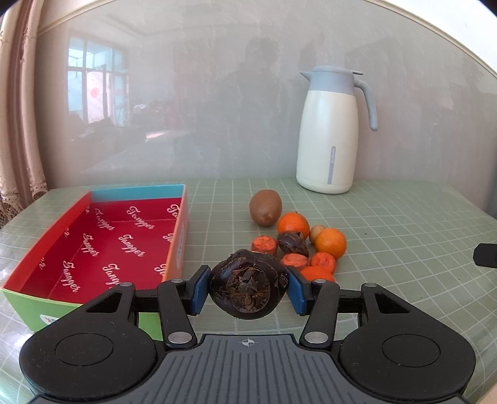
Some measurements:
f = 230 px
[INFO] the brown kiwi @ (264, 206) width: 5 cm
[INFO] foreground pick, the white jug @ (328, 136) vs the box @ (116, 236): the box
